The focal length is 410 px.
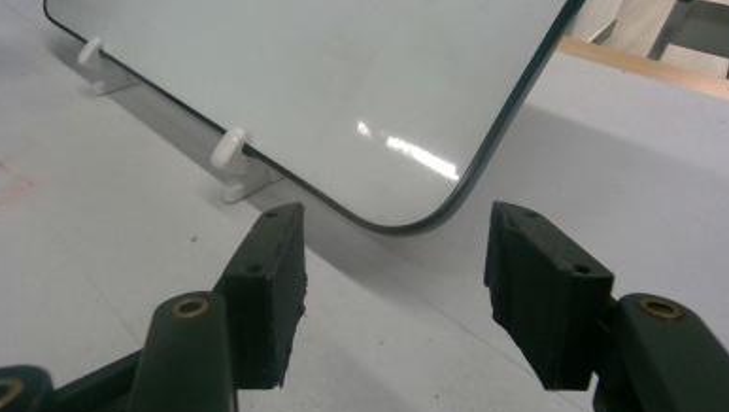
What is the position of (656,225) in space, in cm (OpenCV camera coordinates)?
(15.1, 1.0, 21.2)

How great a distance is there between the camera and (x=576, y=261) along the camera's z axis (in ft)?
0.24

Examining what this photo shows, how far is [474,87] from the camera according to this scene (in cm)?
15.9

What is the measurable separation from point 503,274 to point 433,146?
0.08 metres

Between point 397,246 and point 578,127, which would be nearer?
point 397,246

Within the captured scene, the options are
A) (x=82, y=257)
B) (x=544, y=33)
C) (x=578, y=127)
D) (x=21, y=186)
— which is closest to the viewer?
(x=544, y=33)

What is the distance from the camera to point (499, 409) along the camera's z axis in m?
0.14

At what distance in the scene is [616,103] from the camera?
30.4 cm

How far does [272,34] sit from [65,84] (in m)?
0.21

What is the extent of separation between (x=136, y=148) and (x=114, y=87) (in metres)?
0.08

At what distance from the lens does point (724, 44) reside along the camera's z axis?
136.2cm

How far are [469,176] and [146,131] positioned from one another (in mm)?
217

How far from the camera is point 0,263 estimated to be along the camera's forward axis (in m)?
0.19

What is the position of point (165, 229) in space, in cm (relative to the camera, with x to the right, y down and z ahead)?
(-10.0, 1.2, 20.4)

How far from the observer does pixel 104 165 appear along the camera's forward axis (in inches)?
9.48

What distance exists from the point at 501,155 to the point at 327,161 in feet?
0.41

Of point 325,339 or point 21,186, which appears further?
point 21,186

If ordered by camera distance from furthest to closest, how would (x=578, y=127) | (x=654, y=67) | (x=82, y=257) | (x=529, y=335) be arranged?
1. (x=654, y=67)
2. (x=578, y=127)
3. (x=82, y=257)
4. (x=529, y=335)

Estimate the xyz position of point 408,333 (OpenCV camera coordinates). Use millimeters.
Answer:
(18, 51, 163)

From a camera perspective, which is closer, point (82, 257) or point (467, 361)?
point (467, 361)

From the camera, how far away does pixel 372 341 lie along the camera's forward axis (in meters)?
0.16

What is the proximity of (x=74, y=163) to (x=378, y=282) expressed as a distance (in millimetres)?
198

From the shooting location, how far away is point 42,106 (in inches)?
11.34
